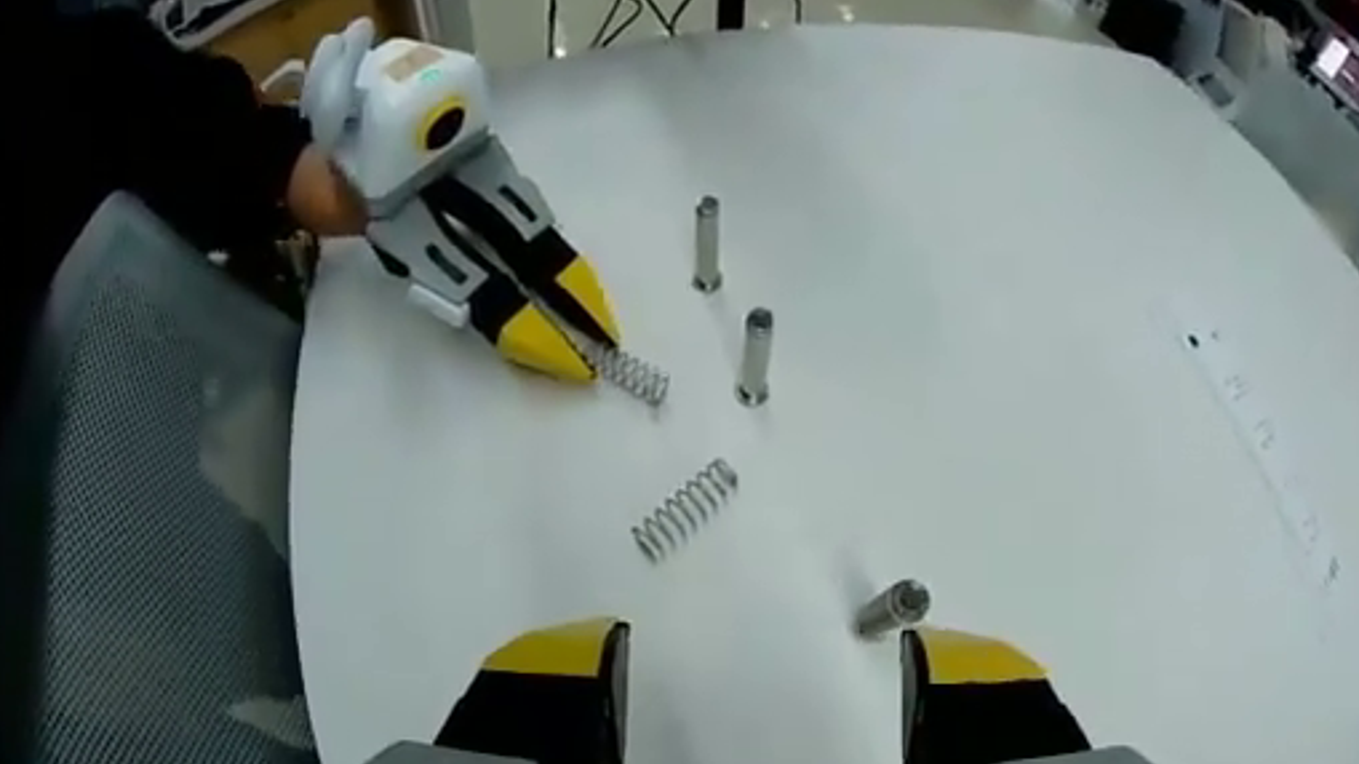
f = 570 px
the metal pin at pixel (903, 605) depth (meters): 0.174
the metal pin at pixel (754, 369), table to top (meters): 0.058
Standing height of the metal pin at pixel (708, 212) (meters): 0.057
